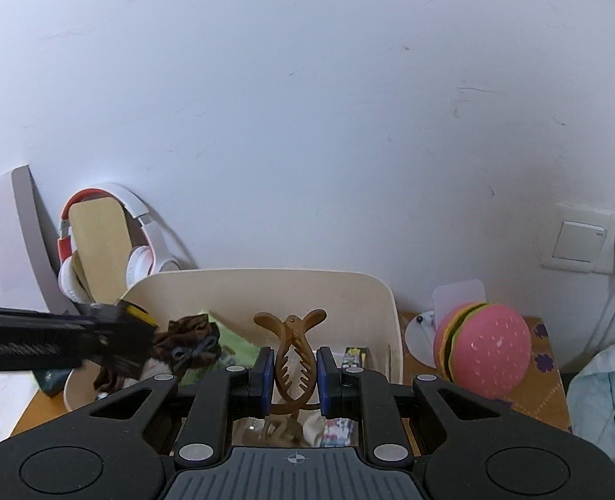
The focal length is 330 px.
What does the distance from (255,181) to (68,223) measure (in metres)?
0.288

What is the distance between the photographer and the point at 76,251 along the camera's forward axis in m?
0.383

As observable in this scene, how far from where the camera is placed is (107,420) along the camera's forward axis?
0.057 meters

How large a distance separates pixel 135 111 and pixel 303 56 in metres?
0.194

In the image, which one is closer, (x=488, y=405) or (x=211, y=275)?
(x=488, y=405)

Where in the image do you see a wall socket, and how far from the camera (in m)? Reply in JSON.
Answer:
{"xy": [581, 239], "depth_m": 0.273}

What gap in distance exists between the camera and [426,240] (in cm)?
32.8

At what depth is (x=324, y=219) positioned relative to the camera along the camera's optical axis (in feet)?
1.116

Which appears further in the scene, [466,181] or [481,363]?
[466,181]

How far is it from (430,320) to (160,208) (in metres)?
0.341

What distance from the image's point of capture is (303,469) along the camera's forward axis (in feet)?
0.163

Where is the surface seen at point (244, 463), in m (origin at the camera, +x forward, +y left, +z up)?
(0.051, 0.012, -0.039)

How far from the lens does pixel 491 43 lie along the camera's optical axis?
218 mm

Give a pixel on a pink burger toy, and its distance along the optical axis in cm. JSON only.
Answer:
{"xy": [486, 354], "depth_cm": 21.4}

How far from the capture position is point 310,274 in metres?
0.288

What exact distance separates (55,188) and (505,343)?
57.9cm

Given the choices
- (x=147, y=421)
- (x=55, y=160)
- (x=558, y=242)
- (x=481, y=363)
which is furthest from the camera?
(x=55, y=160)

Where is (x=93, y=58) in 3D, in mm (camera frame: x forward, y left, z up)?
(290, 257, 242)

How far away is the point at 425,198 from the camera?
306 millimetres
